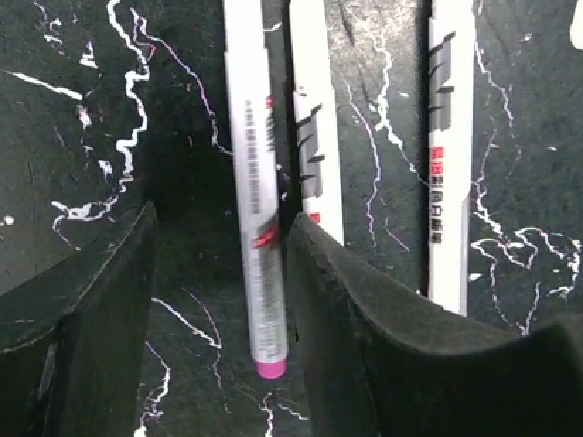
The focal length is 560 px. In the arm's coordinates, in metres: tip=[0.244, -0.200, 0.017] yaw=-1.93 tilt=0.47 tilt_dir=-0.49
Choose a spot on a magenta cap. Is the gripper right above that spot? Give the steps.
Magenta cap: pixel (269, 371)
Going straight down, the gripper lands at: (218, 212)
Error right in the picture ~ 0.015 m
Error up in the picture ~ -0.054 m
Picture right, in the arm's axes = (cos(yaw), sin(yaw)) = (cos(-1.93), sin(-1.93)) = (-0.352, -0.936)
Picture up, in the arm's axes = (-sin(yaw), cos(yaw)) = (0.936, -0.352)
Move = error right * picture right + error up * picture up = 0.015 * (-0.352, -0.936) + (-0.054) * (0.936, -0.352) = (-0.056, 0.005) m
Goal = tip + move = (0.244, -0.200) + (-0.056, 0.005) = (0.188, -0.195) m
Distance to move = sqrt((-0.056)**2 + 0.005**2) = 0.056 m
Lined up (within 0.02 m)? 0.056 >= 0.02, so no
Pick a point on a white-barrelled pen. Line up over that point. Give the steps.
White-barrelled pen: pixel (452, 26)
Going straight down, the gripper lands at: (218, 212)
Error right in the picture ~ 0.053 m
Error up in the picture ~ 0.052 m
Picture right, in the arm's axes = (cos(yaw), sin(yaw)) = (cos(-1.93), sin(-1.93)) = (-0.352, -0.936)
Picture up, in the arm's axes = (-sin(yaw), cos(yaw)) = (0.936, -0.352)
Move = error right * picture right + error up * picture up = 0.053 * (-0.352, -0.936) + 0.052 * (0.936, -0.352) = (0.030, -0.068) m
Goal = tip + move = (0.244, -0.200) + (0.030, -0.068) = (0.274, -0.268) m
Distance to move = sqrt(0.030**2 + (-0.068)**2) = 0.074 m
Lined up already (within 0.02 m)? 0.074 >= 0.02, so no
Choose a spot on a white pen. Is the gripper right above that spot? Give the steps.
White pen: pixel (313, 95)
Going straight down, the gripper lands at: (218, 212)
Error right in the picture ~ 0.022 m
Error up in the picture ~ 0.034 m
Picture right, in the arm's axes = (cos(yaw), sin(yaw)) = (cos(-1.93), sin(-1.93)) = (-0.352, -0.936)
Picture up, in the arm's axes = (-sin(yaw), cos(yaw)) = (0.936, -0.352)
Move = error right * picture right + error up * picture up = 0.022 * (-0.352, -0.936) + 0.034 * (0.936, -0.352) = (0.024, -0.033) m
Goal = tip + move = (0.244, -0.200) + (0.024, -0.033) = (0.268, -0.233) m
Distance to move = sqrt(0.024**2 + (-0.033)**2) = 0.041 m
Lined up (within 0.02 m)? 0.041 >= 0.02, so no
